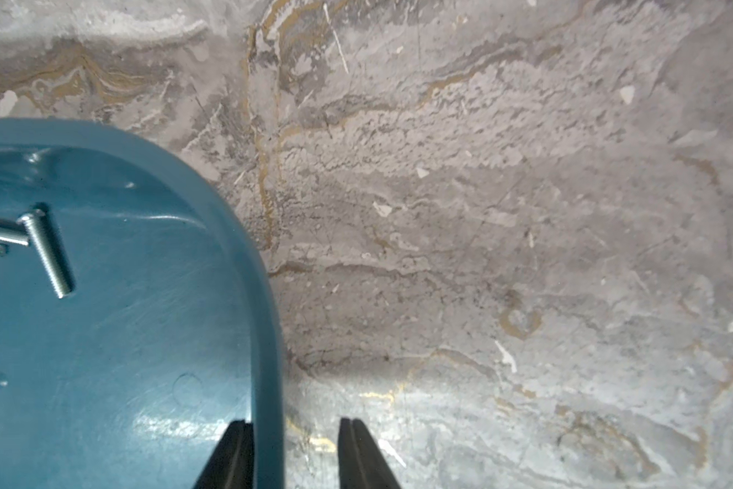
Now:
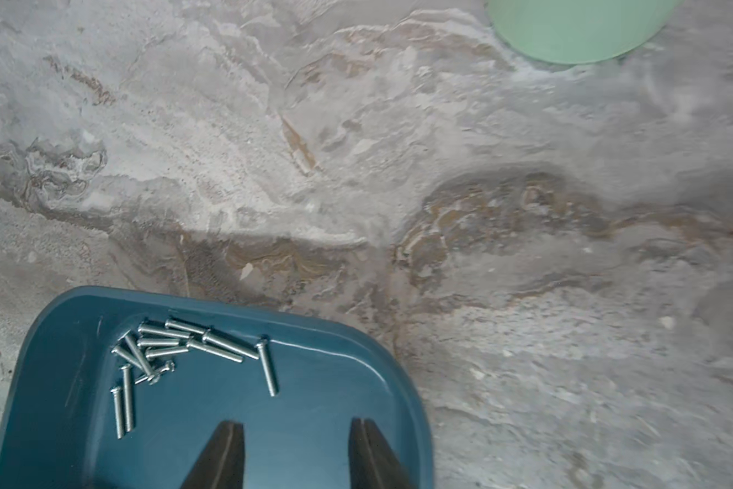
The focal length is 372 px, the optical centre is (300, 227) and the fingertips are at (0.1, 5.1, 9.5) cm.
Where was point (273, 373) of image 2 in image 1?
[61, 261]
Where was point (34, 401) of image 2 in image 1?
out of view
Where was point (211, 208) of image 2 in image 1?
out of view
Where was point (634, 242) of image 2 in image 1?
out of view
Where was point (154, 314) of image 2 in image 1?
out of view
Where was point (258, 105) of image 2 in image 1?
out of view
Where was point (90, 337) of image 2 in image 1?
out of view
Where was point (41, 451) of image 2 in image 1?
out of view
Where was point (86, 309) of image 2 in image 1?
out of view
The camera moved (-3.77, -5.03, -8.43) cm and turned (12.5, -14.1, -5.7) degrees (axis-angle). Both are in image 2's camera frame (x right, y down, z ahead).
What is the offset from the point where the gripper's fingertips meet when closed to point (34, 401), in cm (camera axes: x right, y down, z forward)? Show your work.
Same point in image 1: out of view, so can't triangulate
Depth by eye ≈ 23.7 cm
Right of the camera ≈ -16.9 cm
Down from the camera ≈ 10.4 cm
Offset = (right, down, depth) - fingertips = (-16.9, 10.4, 23.7) - (0.1, 5.1, 9.5) = (-17.0, 5.3, 14.2) cm
Would the fingertips close on that exact spot? no
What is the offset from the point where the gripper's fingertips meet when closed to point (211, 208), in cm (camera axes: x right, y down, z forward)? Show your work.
Same point in image 1: out of view, so can't triangulate
Depth by eye ≈ 29.1 cm
Right of the camera = (x - centre x) * depth / focal length = (211 - 300) * 29.1 / 372 = -7.0 cm
Down from the camera = (y - centre y) * depth / focal length = (208 - 227) * 29.1 / 372 = -1.5 cm
Offset = (right, down, depth) - fingertips = (-7.0, -1.5, 29.1) - (0.1, 5.1, 9.5) = (-7.1, -6.6, 19.6) cm
Would the fingertips close on that exact spot? no
